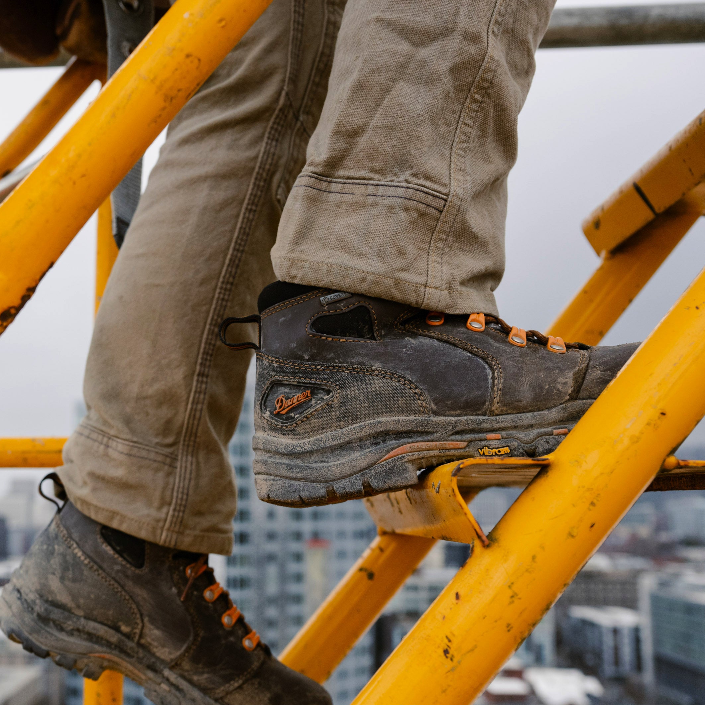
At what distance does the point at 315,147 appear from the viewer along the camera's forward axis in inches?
22.6

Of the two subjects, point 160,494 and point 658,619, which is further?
point 658,619

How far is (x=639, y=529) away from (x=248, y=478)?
15.2 m

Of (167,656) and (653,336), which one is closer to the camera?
(653,336)

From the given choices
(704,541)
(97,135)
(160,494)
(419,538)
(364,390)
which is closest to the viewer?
(97,135)

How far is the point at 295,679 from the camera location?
757mm

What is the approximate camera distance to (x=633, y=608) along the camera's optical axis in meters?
17.8

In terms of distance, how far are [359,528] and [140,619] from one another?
499 centimetres

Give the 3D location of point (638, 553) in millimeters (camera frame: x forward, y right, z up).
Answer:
(18607, 7201, -5071)

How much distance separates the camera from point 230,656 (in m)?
0.74

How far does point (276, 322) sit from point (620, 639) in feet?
53.0

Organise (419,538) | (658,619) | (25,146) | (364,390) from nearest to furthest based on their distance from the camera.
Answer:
(364,390)
(419,538)
(25,146)
(658,619)

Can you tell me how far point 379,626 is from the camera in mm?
9113

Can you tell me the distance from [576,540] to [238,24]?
0.41 meters

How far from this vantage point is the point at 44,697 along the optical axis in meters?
14.2

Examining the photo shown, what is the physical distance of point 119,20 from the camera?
883 millimetres

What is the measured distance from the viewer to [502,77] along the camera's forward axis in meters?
0.57

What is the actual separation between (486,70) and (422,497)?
0.33 m

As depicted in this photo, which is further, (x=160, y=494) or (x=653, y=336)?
(x=160, y=494)

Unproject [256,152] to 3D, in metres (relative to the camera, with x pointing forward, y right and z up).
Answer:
(0.74, -0.09, 0.20)

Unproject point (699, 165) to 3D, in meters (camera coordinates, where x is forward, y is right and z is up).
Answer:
(0.88, 0.41, 0.22)

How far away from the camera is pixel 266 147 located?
738mm

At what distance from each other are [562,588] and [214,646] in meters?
0.40
